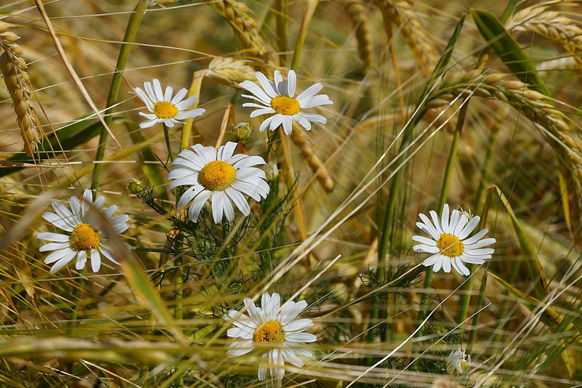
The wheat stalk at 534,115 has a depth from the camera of 9.0 inches.
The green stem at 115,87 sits 8.9 inches from the camera.
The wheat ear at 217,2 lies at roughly 9.6 inches from the camera.
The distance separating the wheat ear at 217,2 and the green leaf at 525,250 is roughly 7.1 inches.
